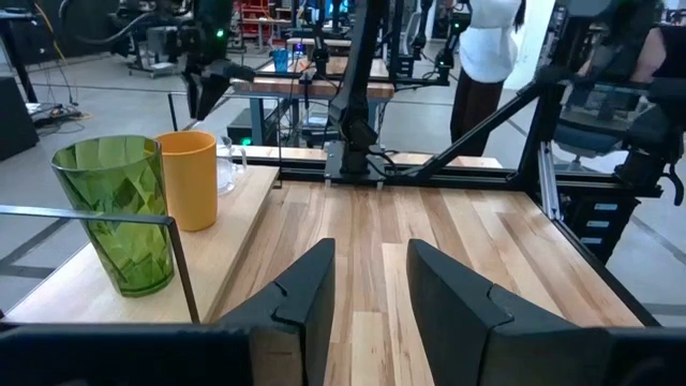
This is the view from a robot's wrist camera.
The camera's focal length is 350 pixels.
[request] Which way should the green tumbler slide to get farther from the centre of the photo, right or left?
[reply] Left
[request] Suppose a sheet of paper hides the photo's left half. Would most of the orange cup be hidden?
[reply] Yes
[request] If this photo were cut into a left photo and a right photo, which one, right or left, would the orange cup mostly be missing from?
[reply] Right
